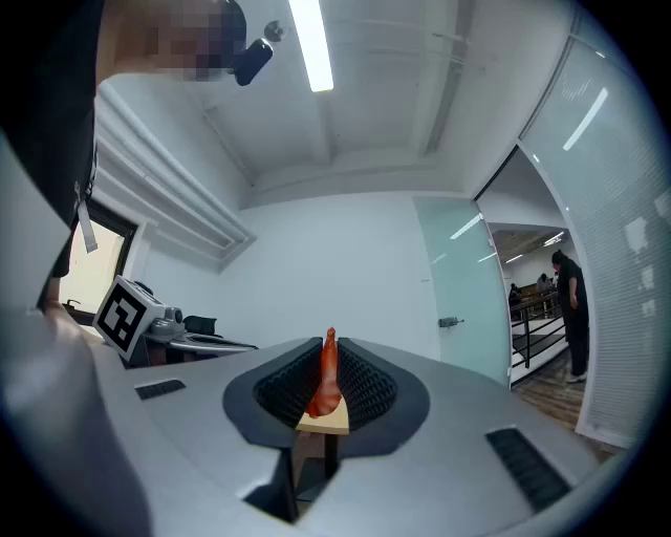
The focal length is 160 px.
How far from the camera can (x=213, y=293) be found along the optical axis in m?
1.675

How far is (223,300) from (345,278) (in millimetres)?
1467

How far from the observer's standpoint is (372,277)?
1.482m

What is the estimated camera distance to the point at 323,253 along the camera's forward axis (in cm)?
163.9

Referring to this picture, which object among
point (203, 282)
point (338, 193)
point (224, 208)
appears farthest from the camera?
point (338, 193)

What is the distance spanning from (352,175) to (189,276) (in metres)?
2.440

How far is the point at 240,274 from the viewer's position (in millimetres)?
1733

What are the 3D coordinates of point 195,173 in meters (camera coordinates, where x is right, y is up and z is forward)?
(-1.468, 0.970, 1.241)

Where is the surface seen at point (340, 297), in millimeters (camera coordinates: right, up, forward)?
(69, -314, 1480)

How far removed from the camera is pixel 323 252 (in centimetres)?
164.1

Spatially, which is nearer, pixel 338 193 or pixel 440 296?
pixel 440 296

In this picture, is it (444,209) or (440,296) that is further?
(444,209)

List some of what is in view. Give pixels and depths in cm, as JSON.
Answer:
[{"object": "orange shrimp", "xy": [327, 377], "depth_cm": 9.5}]

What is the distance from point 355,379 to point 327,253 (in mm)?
1562

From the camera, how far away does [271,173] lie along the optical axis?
232.7 centimetres

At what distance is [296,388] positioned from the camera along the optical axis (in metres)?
0.077

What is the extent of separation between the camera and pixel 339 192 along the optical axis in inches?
81.51

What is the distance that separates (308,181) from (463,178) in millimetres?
2173
